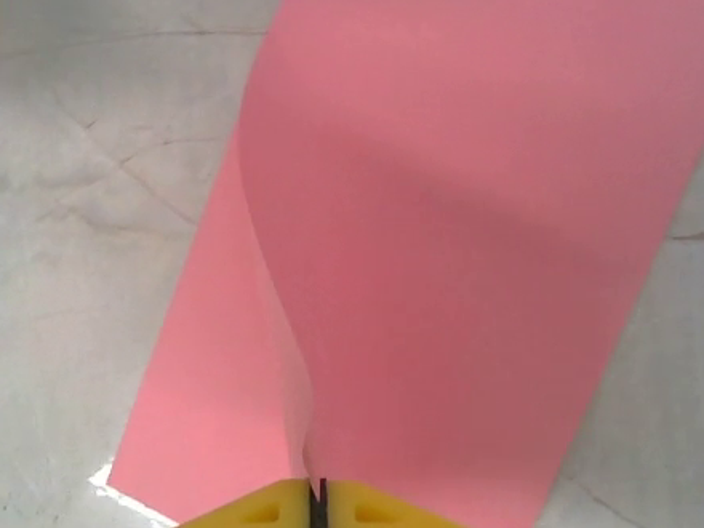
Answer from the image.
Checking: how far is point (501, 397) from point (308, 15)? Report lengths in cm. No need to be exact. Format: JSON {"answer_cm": 10}
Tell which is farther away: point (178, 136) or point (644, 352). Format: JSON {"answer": "point (178, 136)"}
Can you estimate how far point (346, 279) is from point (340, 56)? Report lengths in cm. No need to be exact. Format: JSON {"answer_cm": 5}
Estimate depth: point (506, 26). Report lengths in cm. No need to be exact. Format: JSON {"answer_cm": 14}
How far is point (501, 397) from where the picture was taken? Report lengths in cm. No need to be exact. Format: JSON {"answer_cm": 14}
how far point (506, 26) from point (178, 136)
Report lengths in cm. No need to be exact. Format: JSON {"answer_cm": 8}
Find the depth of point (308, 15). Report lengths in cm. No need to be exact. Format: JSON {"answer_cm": 15}
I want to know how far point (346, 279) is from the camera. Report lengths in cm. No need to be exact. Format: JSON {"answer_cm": 15}
